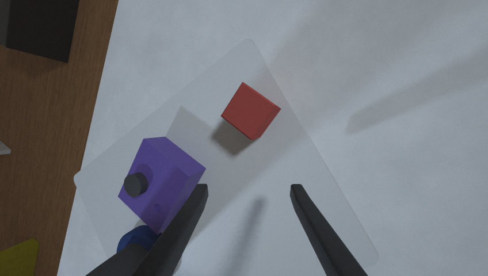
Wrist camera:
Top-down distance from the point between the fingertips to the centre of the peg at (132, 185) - 14.4 cm
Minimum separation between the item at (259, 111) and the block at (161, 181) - 7.4 cm
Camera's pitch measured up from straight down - 19°
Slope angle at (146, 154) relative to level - 0°
